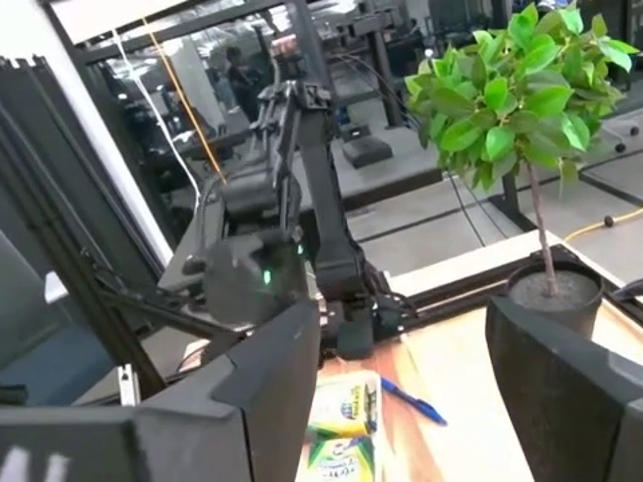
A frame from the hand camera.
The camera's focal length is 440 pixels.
The depth at pixel (528, 359) is 0.08 m.
Of pixel (432, 189) and pixel (212, 296), the one in front from the camera's view is pixel (212, 296).
Along the camera's viewing axis, pixel (398, 115) is 1.47 m out.
The camera is separated from pixel (118, 234) by 3.34 m.
From the lens, pixel (129, 107) is about 3.74 m away.
The range from the camera to pixel (446, 256) is 2.57 m.
Pixel (528, 359) lies at a distance from pixel (446, 256) of about 2.60 m.
